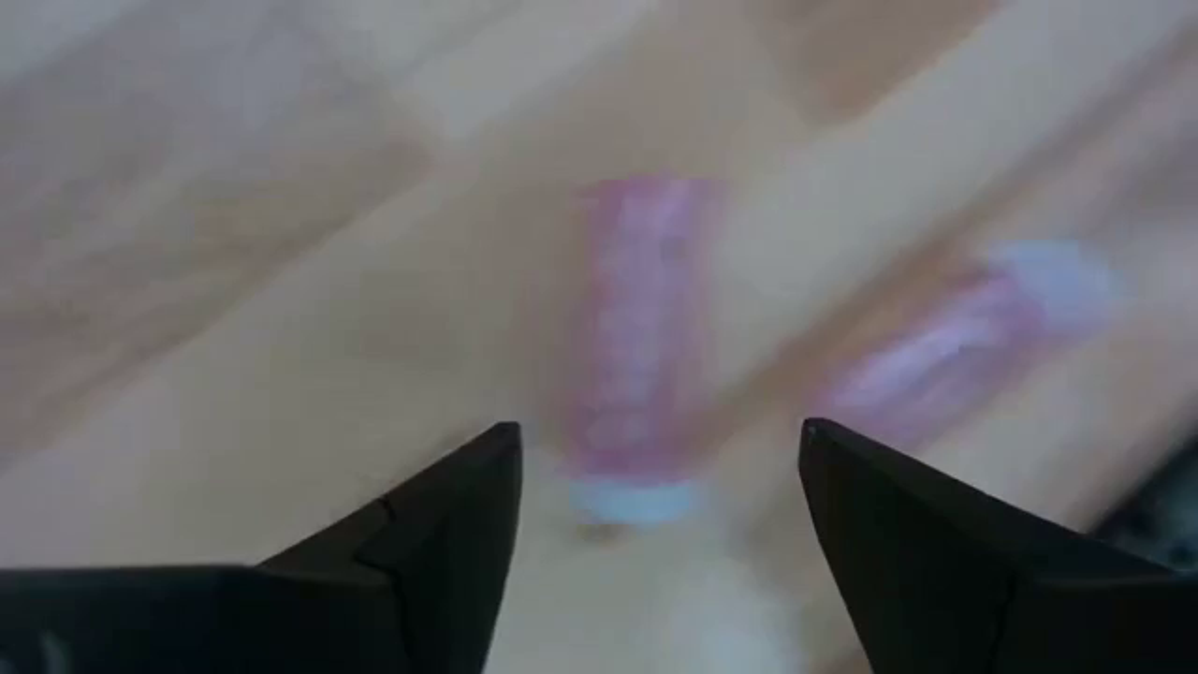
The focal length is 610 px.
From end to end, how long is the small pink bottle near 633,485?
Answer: My estimate is 76 mm.
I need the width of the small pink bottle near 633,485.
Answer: About 26 mm.
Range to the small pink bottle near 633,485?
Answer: Close to 136 mm.
